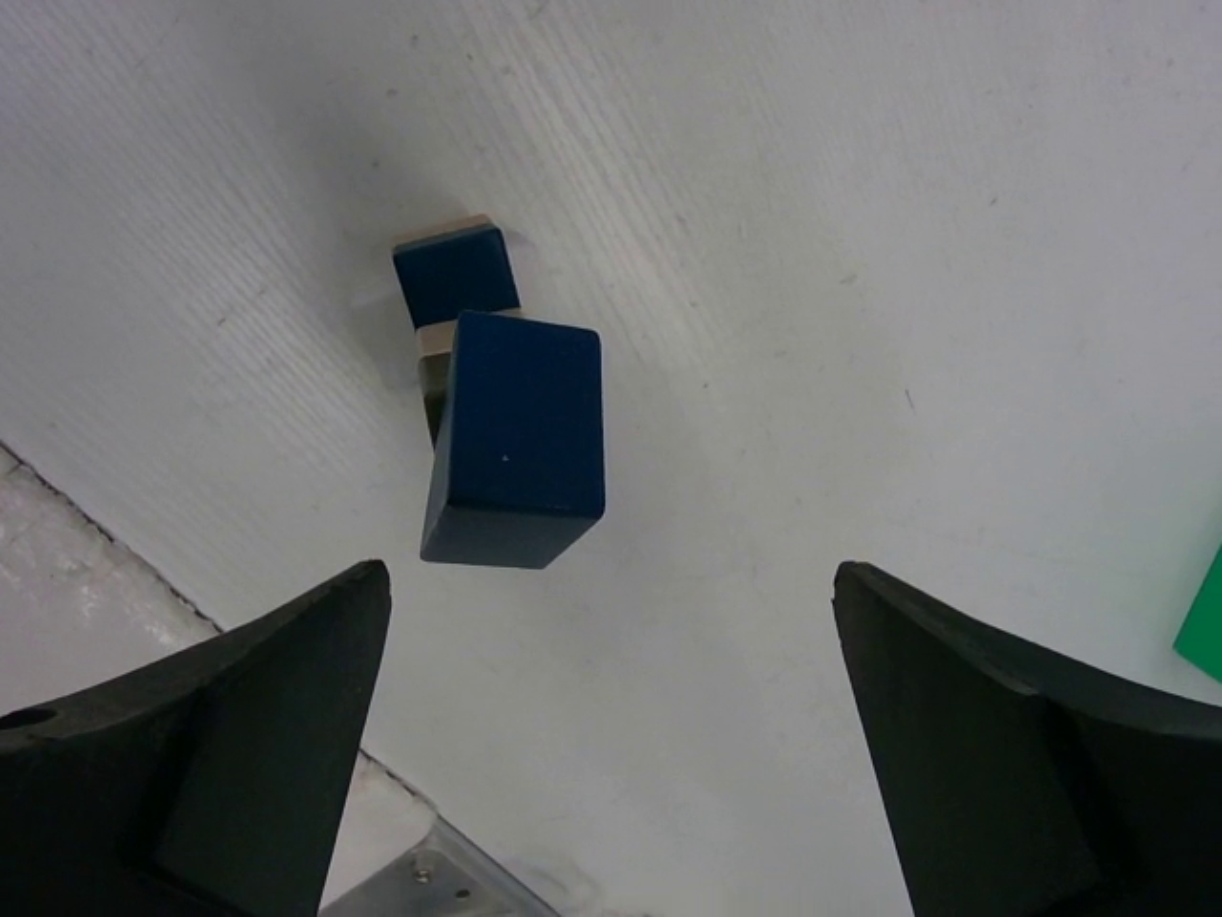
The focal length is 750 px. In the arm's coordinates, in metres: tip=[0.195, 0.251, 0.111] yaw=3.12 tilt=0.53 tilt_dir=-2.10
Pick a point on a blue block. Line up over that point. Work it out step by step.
Blue block: pixel (520, 488)
Where the gripper would land: (525, 378)
Offset right in the image ≈ -0.018 m
Offset up in the image ≈ 0.020 m (measured in the arm's xy plane; from this camera angle, the point appears below the landing spot)
Image right, in the arm's axes = (cos(yaw), sin(yaw)) = (cos(3.12), sin(3.12)) = (-1.000, 0.022)
Image up, in the arm's axes = (-sin(yaw), cos(yaw)) = (-0.022, -1.000)
Move = offset right × image right + offset up × image up = -0.018 × (-1.000, 0.022) + 0.020 × (-0.022, -1.000) = (0.018, -0.020) m
Target = tip + move = (0.195, 0.251) + (0.018, -0.020) = (0.213, 0.231) m
Length of the move = √(0.018² + (-0.020)²) = 0.027 m
Lined up before moving (within 0.02 m)? 0.027 ≥ 0.02, so no
